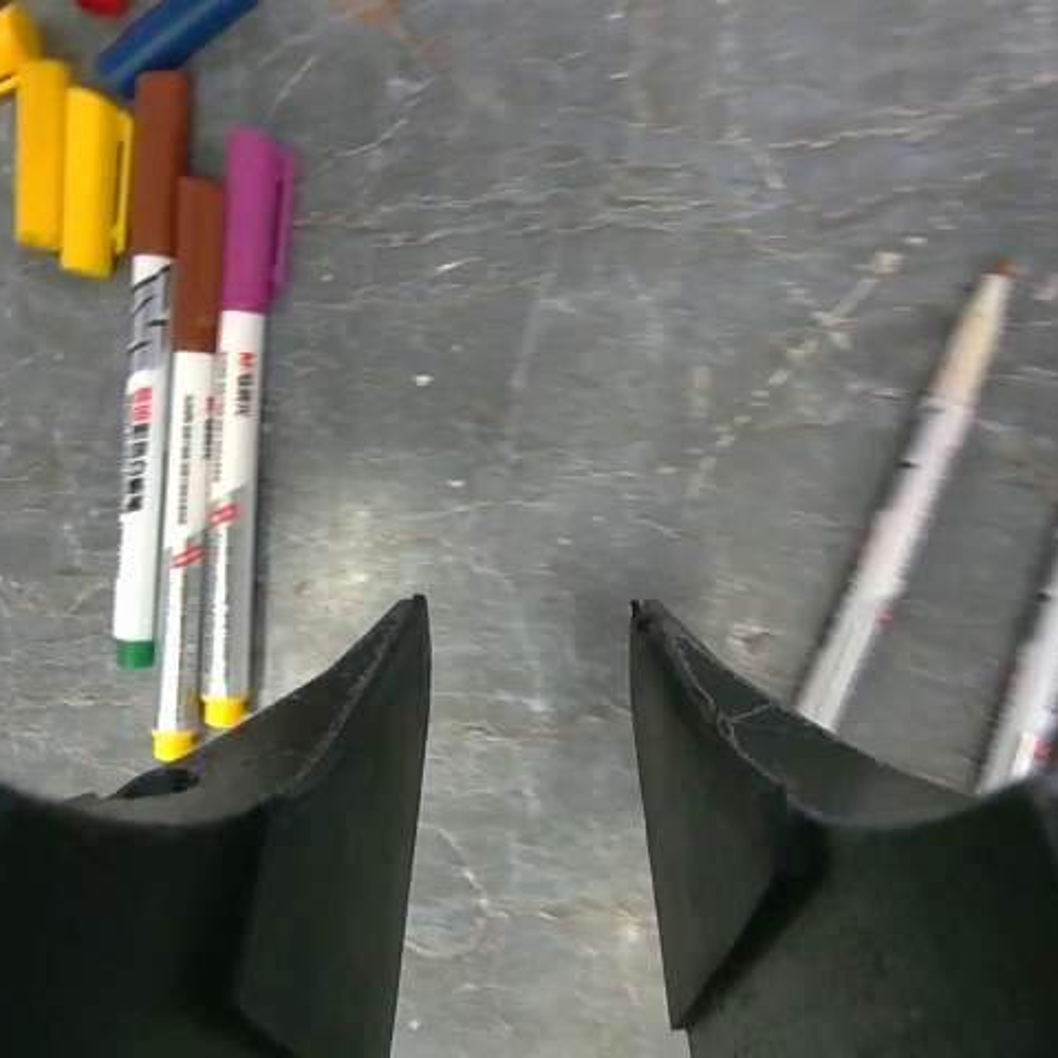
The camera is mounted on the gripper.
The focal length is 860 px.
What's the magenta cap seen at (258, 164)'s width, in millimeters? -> approximately 14mm
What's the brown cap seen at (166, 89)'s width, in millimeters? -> approximately 13mm
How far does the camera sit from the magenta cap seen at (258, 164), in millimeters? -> approximately 196mm
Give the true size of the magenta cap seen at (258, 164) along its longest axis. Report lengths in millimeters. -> approximately 40mm
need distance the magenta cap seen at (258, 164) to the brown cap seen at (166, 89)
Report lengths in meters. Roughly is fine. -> approximately 0.03m
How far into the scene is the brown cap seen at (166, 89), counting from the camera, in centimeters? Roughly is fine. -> approximately 20cm
